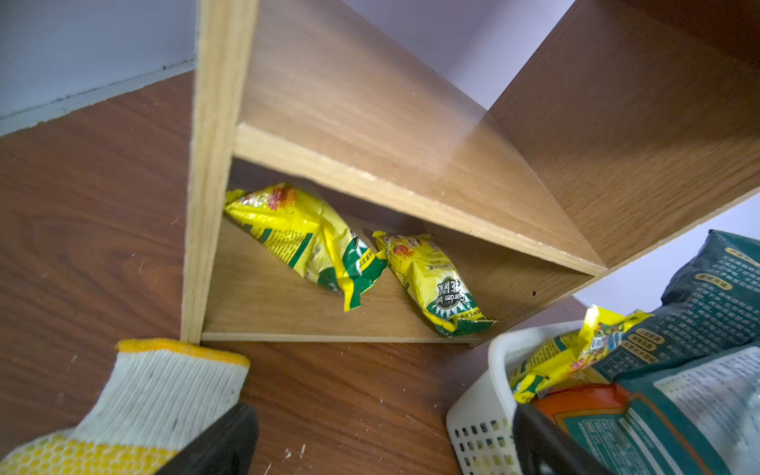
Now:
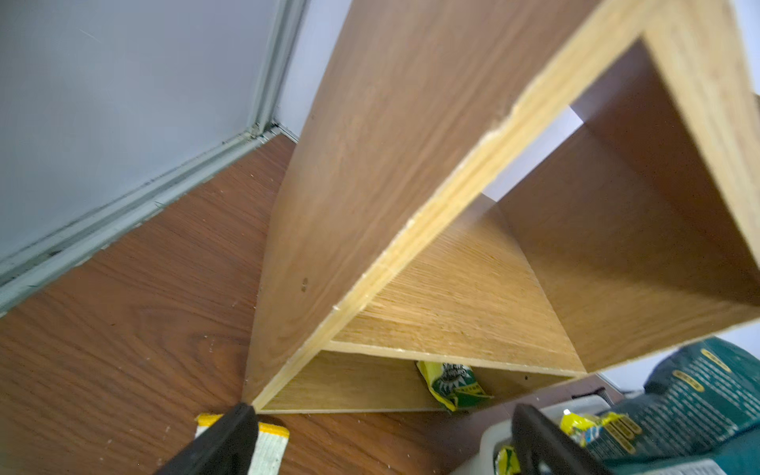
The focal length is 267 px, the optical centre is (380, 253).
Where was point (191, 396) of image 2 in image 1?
[110, 321]
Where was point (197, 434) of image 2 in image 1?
[118, 363]
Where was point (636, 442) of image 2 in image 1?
[659, 353]
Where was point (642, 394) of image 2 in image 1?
[658, 308]
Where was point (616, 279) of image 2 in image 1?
[639, 152]
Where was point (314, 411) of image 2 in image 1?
[282, 337]
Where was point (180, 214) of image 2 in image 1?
[98, 122]
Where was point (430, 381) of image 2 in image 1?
[424, 303]
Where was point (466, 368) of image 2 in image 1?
[464, 292]
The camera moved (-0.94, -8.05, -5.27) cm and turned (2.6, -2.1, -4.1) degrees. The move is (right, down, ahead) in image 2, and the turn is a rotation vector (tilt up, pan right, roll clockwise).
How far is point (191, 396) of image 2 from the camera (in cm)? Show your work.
Match in image 1: (110, 321)
Lens distortion: small, but non-square pixels can throw off triangulation
Depth ≈ 23.4 cm
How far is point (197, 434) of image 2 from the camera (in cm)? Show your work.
Match in image 1: (118, 363)
Lens distortion: small, but non-square pixels can throw off triangulation
Depth ≈ 22.1 cm
